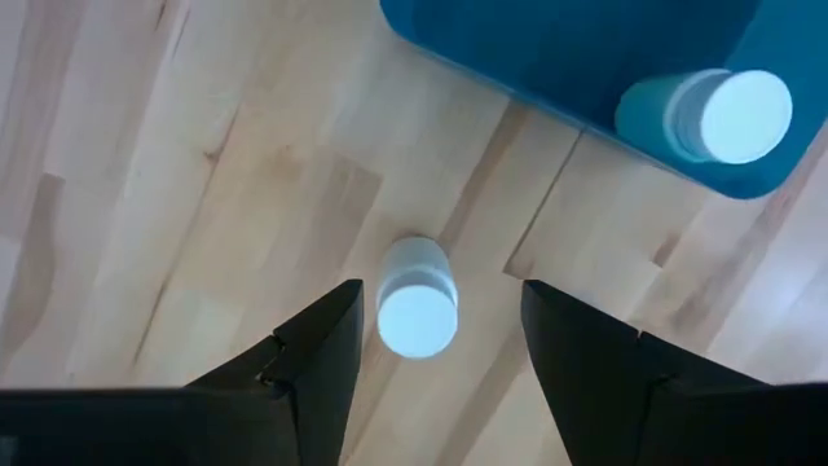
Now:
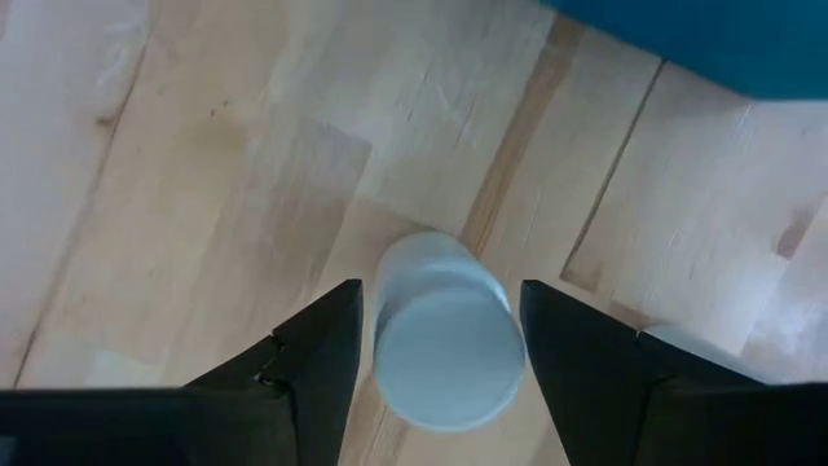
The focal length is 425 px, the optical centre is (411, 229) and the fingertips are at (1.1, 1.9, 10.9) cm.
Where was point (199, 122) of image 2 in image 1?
[271, 158]
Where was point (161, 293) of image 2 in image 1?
[243, 266]
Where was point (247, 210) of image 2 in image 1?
[301, 214]
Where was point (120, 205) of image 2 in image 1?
[219, 209]
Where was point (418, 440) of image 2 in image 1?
[406, 366]
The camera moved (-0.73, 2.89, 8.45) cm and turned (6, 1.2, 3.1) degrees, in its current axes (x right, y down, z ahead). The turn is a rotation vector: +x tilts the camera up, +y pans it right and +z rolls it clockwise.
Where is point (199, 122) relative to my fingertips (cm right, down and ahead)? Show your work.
Match in image 1: (271, 158)
Lens distortion: small
With the camera's turn undone = (271, 158) rotated by (-6, -1.2, -3.1) degrees = (260, 211)
Shift in y = 211 - 122 = 89 px
Pixels from centre = 211 - 229 = -18 px
Depth = (focal length * move down - pixels from centre * move ahead) / shift = (425 * 2.89 - (-18) * 8.45) / 89 = (1228.25 - (-152.1)) / 89 = 1380.35 / 89 = 15.5 cm
Right of the camera = (x - centre x) * depth / focal length = (199 - 411) * 15.5 / 425 = -7.7 cm
Down from the camera = (y - centre y) * depth / focal length = (122 - 229) * 15.5 / 425 = -3.9 cm
Offset = (right, down, depth) - fingertips = (-7.7, -3.9, 15.5) - (1.1, 1.9, 10.9) = (-8.8, -5.8, 4.6) cm
Between the fingers? no
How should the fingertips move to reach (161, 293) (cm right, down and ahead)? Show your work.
Match in image 1: (243, 266)
Lens distortion: small
With the camera's turn undone = (243, 266) rotated by (-6, -1.2, -3.1) degrees = (233, 321)
Shift in x = 233 - 161 = 72 px
Pixels from centre = 233 - 411 = -178 px
Depth = (focal length * move right - pixels from centre * move ahead) / shift = (425 * (-0.73) - (-178) * 8.45) / 72 = (-310.25 - (-1504.1)) / 72 = 1193.85 / 72 = 16.6 cm
Right of the camera = (x - centre x) * depth / focal length = (161 - 411) * 16.6 / 425 = -9.8 cm
Down from the camera = (y - centre y) * depth / focal length = (293 - 229) * 16.6 / 425 = 2.5 cm
Offset = (right, down, depth) - fingertips = (-9.8, 2.5, 16.6) - (1.1, 1.9, 10.9) = (-10.9, 0.6, 5.7) cm
Between the fingers? no
